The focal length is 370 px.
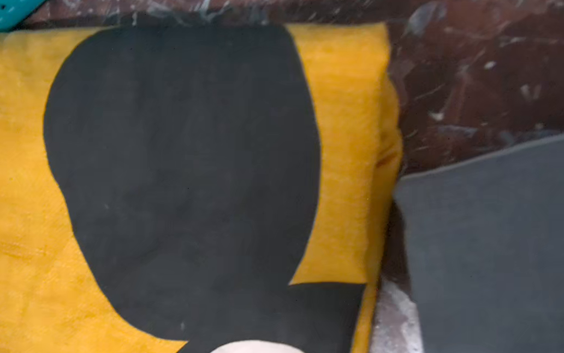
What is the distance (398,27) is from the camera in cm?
14.5

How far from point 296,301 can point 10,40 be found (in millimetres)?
190

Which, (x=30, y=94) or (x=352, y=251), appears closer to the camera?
(x=352, y=251)

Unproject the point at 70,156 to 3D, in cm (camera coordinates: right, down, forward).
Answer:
(-10.5, -0.8, 18.3)

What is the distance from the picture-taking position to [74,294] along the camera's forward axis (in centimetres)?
19.3

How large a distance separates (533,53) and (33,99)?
0.690 ft

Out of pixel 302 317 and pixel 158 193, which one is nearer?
pixel 302 317

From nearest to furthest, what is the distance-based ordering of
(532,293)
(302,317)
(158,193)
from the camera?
(532,293)
(302,317)
(158,193)

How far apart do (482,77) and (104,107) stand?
0.15m

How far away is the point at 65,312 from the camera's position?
196 mm

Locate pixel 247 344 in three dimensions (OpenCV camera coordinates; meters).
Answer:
(-0.015, 0.069, 0.152)

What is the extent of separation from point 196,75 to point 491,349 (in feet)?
0.47

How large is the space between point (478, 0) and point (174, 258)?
150mm

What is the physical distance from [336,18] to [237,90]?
0.05 m

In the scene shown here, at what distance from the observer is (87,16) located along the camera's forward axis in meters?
0.20

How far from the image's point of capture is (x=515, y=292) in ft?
0.39

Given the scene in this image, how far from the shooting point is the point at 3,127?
0.19 m

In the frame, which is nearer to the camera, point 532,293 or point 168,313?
point 532,293

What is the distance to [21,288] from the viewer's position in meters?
0.21

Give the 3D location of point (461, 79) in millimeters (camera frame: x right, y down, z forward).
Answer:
(63, -30, 136)

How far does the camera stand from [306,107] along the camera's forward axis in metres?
0.13

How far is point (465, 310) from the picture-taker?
123mm

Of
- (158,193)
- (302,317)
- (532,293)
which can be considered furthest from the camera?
(158,193)
